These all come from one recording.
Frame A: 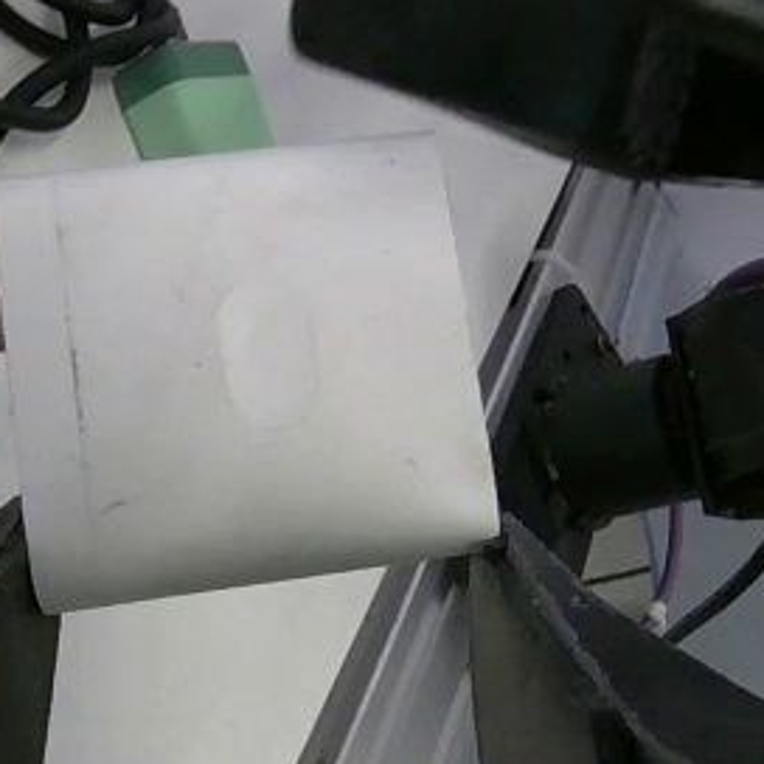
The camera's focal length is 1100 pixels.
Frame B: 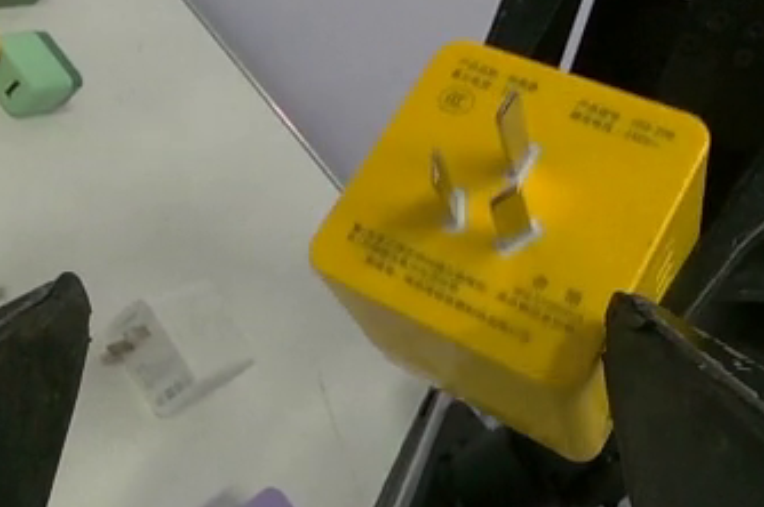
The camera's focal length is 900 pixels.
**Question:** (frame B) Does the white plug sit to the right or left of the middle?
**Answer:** Left

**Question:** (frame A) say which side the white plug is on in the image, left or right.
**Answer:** Left

